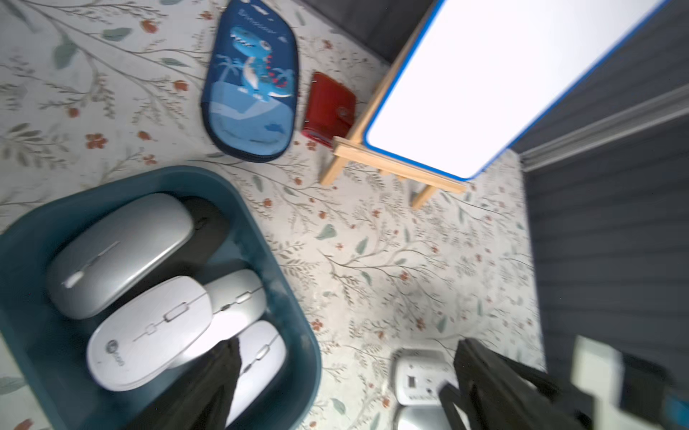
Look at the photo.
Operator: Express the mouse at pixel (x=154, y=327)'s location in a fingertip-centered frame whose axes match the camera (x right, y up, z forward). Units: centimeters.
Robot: (-15.0, -3.3, 9.5)
